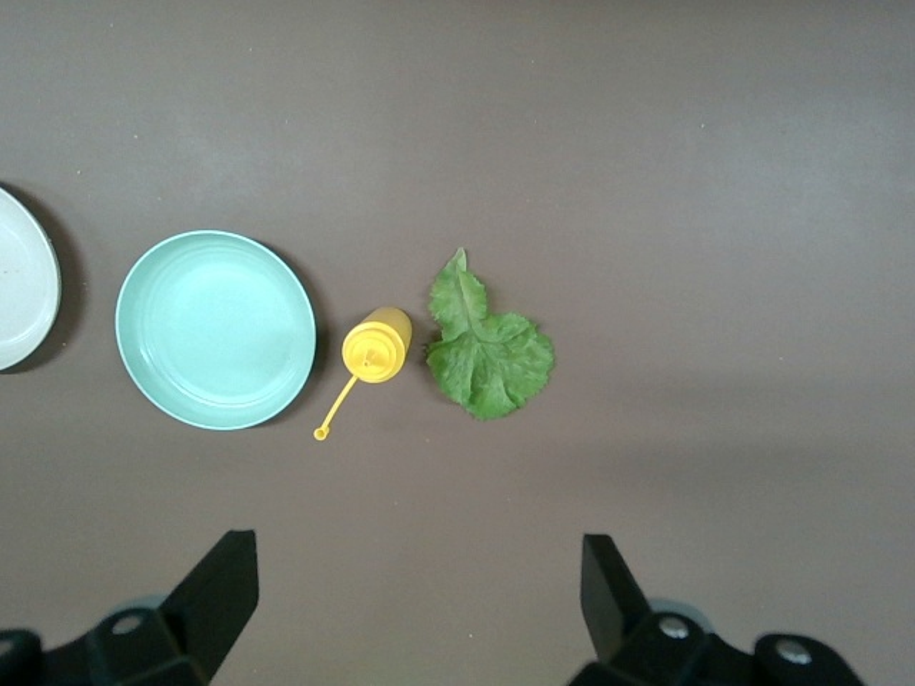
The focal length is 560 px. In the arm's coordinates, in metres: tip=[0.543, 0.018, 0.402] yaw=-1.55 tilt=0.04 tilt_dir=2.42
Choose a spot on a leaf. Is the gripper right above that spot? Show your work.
Leaf: at (491, 363)
Spot straight below the gripper: (456, 349)
Offset right in the image ~ 0.035 m
Offset up in the image ~ -0.016 m
Image right, in the arm's axes = (cos(yaw), sin(yaw)) = (cos(-1.55), sin(-1.55)) = (0.021, -1.000)
Image up, in the arm's axes = (-sin(yaw), cos(yaw)) = (1.000, 0.021)
Move = offset right * image right + offset up * image up = 0.035 * (0.021, -1.000) + (-0.016) * (1.000, 0.021) = (-0.015, -0.035) m
Target = tip + move = (0.543, 0.018) + (-0.015, -0.035) = (0.528, -0.017) m
Distance to move = sqrt((-0.015)**2 + (-0.035)**2) = 0.038 m
Lined up (within 0.02 m)? 0.038 >= 0.02, so no
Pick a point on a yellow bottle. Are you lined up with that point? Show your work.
Yellow bottle: at (376, 346)
Spot straight below the gripper: (456, 349)
Offset right in the image ~ -0.055 m
Offset up in the image ~ 0.024 m
Image right, in the arm's axes = (cos(yaw), sin(yaw)) = (cos(-1.55), sin(-1.55)) = (0.021, -1.000)
Image up, in the arm's axes = (-sin(yaw), cos(yaw)) = (1.000, 0.021)
Move = offset right * image right + offset up * image up = -0.055 * (0.021, -1.000) + 0.024 * (1.000, 0.021) = (0.023, 0.056) m
Target = tip + move = (0.543, 0.018) + (0.023, 0.056) = (0.566, 0.074) m
Distance to move = sqrt(0.023**2 + 0.056**2) = 0.061 m
Lined up (within 0.02 m)? 0.061 >= 0.02, so no
